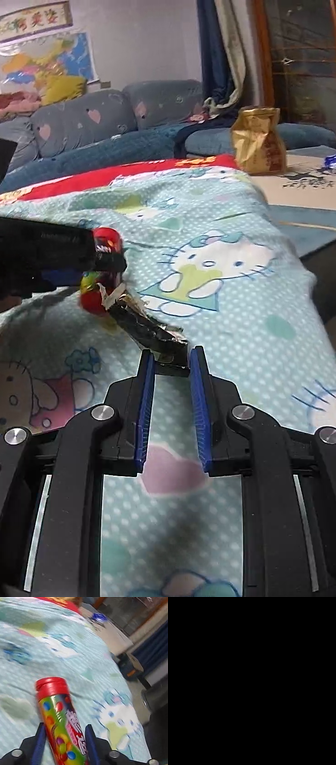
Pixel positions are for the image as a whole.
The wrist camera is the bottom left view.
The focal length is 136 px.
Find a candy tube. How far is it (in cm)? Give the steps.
Location: (64, 735)
Edges: (46, 735), (80, 725)
Apparent size = sqrt((80 - 46)^2 + (735 - 725)^2) = 35 px
Real size ≈ 2.9 cm
Depth = focal length * real size / apparent size = 136 * 2.9 / 35 = 11.3 cm
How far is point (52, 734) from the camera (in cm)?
10.7
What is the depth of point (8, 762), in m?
0.067
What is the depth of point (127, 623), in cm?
181.5
